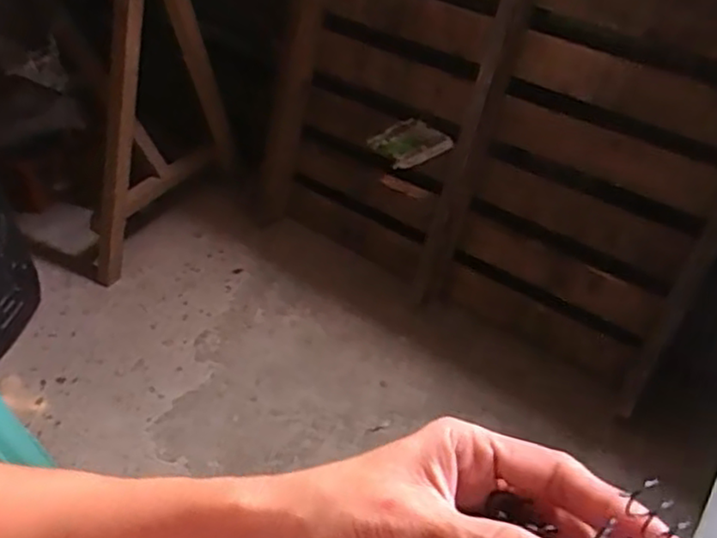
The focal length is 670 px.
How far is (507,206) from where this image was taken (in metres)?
1.40

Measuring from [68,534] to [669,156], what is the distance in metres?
1.18

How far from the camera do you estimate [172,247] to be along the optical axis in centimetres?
164.5

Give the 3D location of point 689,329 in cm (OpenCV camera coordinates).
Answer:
(59.8, 11.1, 121.3)

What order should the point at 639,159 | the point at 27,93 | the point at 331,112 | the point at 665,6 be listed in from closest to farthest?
the point at 665,6
the point at 639,159
the point at 331,112
the point at 27,93

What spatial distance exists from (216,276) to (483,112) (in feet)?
2.31

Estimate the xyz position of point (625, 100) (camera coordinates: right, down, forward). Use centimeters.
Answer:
(47.6, -30.0, 121.0)

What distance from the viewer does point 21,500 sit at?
11.28 inches

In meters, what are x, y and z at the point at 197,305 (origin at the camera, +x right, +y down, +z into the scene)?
(-0.363, 0.083, 1.492)

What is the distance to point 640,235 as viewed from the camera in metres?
1.25

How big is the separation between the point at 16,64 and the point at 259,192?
1073mm

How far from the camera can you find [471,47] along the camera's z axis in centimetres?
132.8

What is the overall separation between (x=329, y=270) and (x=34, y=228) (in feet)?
2.32

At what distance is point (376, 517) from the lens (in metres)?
0.21

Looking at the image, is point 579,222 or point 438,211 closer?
point 579,222

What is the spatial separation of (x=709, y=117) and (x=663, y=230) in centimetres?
21.0

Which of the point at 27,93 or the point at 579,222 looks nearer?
the point at 579,222

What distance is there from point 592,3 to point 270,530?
1160 mm

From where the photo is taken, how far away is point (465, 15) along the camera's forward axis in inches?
51.88

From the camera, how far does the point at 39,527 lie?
274 millimetres

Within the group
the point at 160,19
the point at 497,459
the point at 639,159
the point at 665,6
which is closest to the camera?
the point at 497,459

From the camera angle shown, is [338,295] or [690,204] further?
[338,295]

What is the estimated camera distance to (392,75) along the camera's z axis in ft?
4.74
